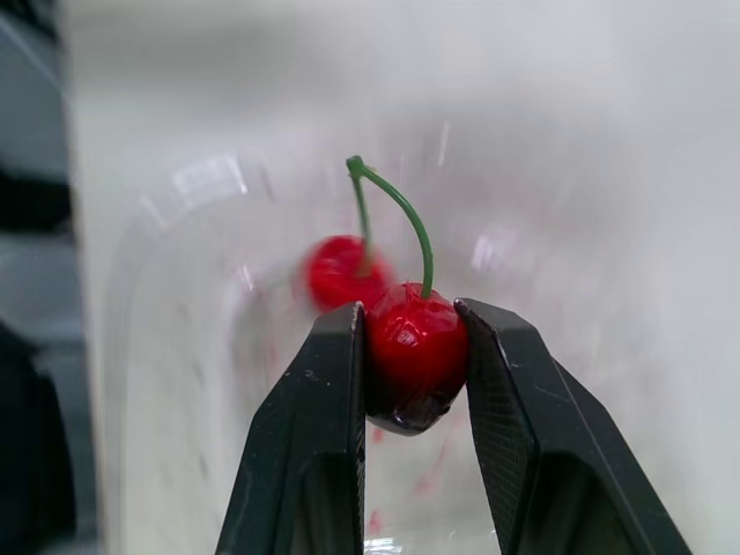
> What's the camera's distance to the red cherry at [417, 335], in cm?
Maybe 8.3 cm.
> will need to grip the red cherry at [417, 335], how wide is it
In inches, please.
Approximately 0.7 in.
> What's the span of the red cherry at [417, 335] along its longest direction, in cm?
Probably 3.0 cm.
